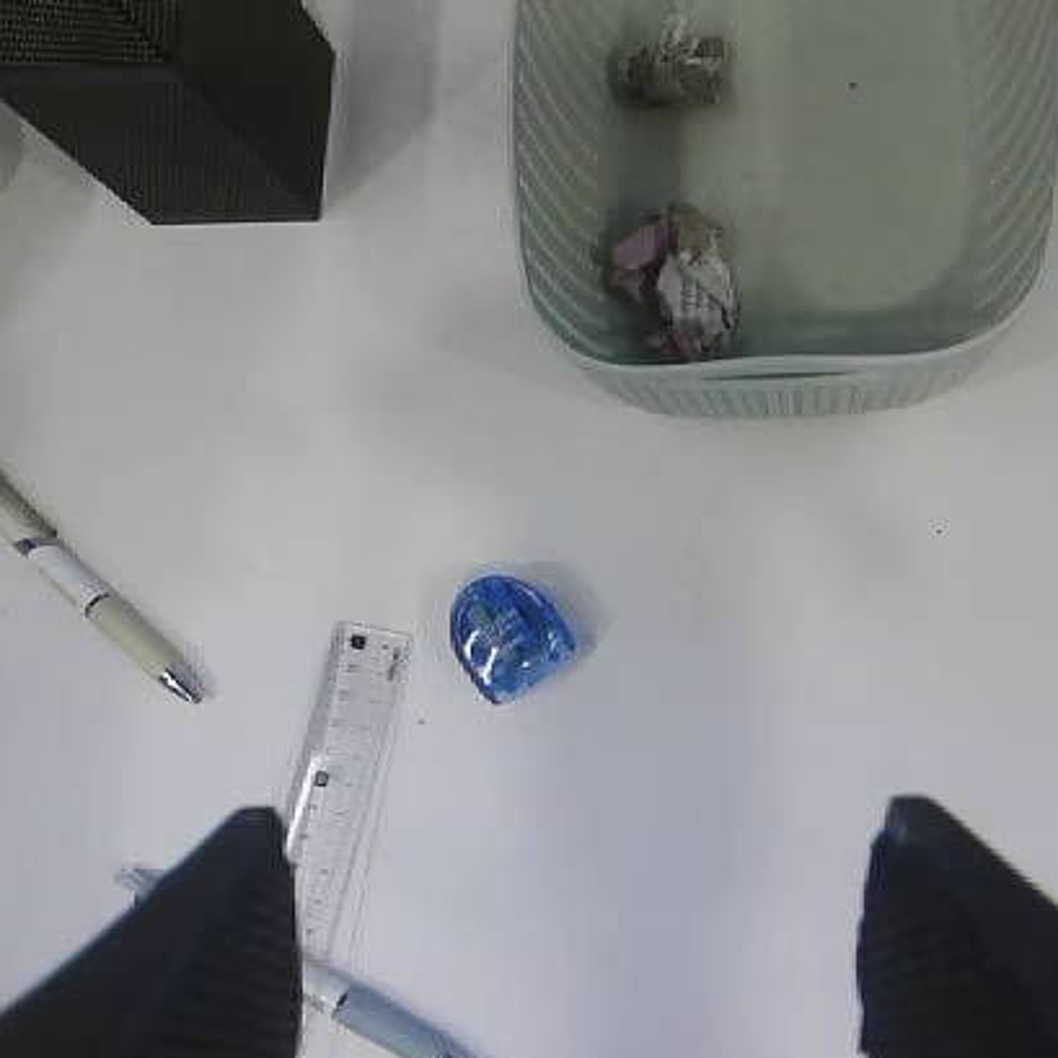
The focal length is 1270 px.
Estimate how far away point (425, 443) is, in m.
0.464
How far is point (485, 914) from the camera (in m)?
0.430
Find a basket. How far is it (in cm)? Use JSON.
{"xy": [873, 161], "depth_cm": 44.5}
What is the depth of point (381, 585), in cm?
45.8
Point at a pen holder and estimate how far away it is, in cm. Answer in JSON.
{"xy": [190, 102], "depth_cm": 40.4}
